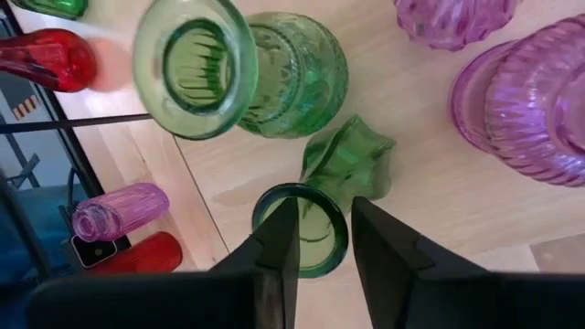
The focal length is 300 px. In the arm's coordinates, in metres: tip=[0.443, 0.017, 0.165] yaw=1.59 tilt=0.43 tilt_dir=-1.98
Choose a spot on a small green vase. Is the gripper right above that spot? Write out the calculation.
Small green vase: pixel (314, 246)
Spot straight below the gripper: (319, 213)
Gap right in the picture ~ -0.001 m
Gap up in the picture ~ -0.012 m
Picture right, in the arm's axes = (cos(yaw), sin(yaw)) = (cos(1.59), sin(1.59)) = (-0.019, 1.000)
Picture up, in the arm's axes = (-sin(yaw), cos(yaw)) = (-1.000, -0.019)
Move = gap right * picture right + gap up * picture up = -0.001 * (-0.019, 1.000) + (-0.012) * (-1.000, -0.019) = (0.012, -0.001) m
Target = tip + move = (0.443, 0.017) + (0.012, -0.001) = (0.455, 0.016) m
Length of the move = sqrt(0.012**2 + (-0.001)**2) = 0.012 m
Lined up (within 0.02 m)? 0.012 < 0.02, so yes
